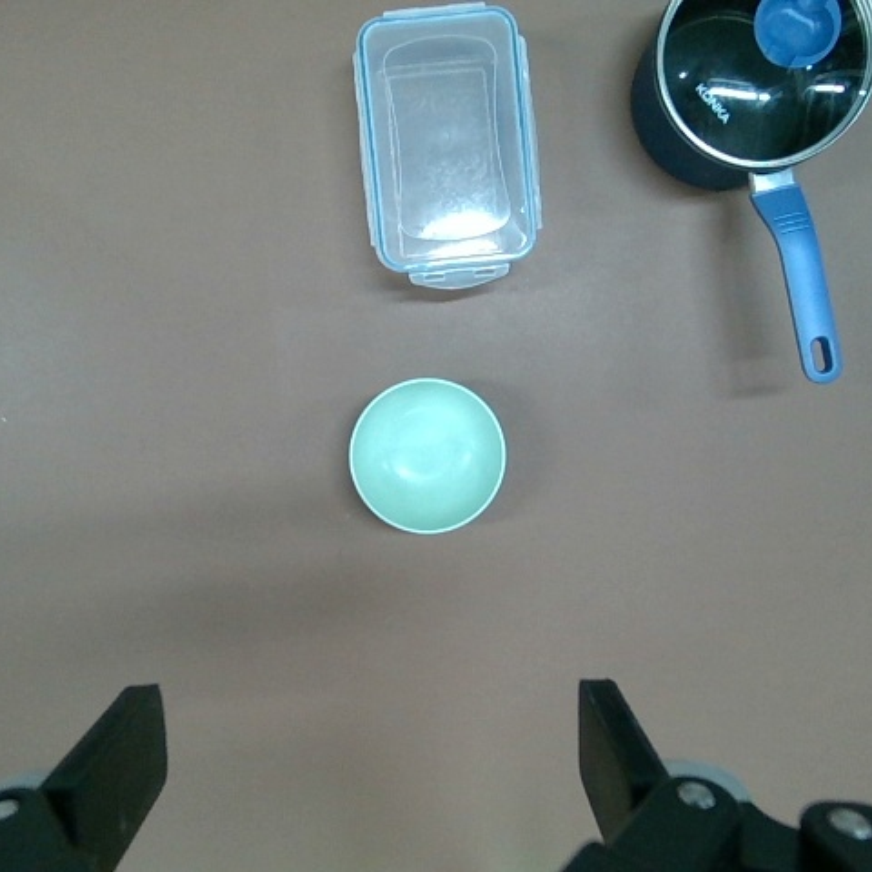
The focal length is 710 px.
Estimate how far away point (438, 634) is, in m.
0.671
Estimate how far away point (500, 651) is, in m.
0.670
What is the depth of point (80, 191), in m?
0.640
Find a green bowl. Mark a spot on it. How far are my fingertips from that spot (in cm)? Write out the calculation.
Where the fingertips would meet: pixel (372, 694), depth ≈ 16.4 cm
Green bowl: pixel (427, 449), depth ≈ 65.1 cm
Forward = object depth − fingertip depth = 65.1 − 16.4 = 48.7 cm
Right of the fingertips ≈ 1.9 cm
Down from the fingertips ≈ -5.0 cm
Distance = √(forward² + right² + down²) = √(48.7² + 1.9² + (-5.0)²) = 49.0 cm
